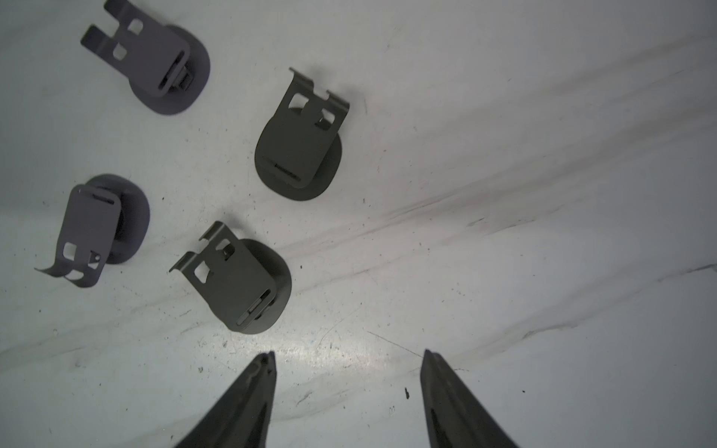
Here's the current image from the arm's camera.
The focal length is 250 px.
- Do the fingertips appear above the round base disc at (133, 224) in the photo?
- No.
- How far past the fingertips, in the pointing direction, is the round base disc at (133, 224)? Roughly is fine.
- 0.16 metres.
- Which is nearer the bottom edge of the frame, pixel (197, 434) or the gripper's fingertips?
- Pixel (197, 434) is nearer the bottom of the frame than the gripper's fingertips.
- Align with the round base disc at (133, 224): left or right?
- Left for the round base disc at (133, 224).
